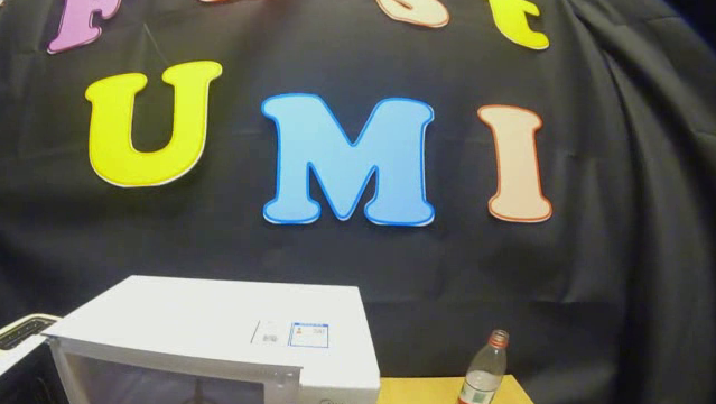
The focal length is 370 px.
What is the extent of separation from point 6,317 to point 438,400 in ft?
3.24

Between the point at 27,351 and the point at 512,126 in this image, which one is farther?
the point at 512,126

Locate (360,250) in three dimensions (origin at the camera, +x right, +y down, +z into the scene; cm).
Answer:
(0.5, 10.8, 70.8)

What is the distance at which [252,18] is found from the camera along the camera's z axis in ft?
2.19

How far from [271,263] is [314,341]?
0.34m

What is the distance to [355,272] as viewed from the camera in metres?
0.71

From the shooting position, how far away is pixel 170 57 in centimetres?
63.4

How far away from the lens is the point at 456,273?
0.74 meters

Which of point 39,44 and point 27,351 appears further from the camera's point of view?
point 39,44

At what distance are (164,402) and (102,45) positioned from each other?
868 millimetres

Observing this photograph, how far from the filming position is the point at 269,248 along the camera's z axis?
0.68 m

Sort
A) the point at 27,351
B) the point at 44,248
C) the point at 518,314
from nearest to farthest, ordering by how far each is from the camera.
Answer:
the point at 27,351
the point at 44,248
the point at 518,314

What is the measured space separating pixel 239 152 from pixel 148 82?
0.27 meters

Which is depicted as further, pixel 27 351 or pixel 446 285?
pixel 446 285

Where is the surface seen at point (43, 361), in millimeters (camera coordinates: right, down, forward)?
(-356, 195, 251)

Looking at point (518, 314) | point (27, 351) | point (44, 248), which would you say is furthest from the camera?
point (518, 314)

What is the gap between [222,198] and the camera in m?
0.66

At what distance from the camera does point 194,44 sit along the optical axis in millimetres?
644

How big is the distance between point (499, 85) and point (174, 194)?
775mm

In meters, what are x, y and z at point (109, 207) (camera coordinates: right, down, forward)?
(-0.499, -0.012, 0.607)

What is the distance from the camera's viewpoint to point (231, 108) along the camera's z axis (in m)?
0.66

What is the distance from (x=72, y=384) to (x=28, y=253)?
0.48m

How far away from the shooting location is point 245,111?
67.0 cm
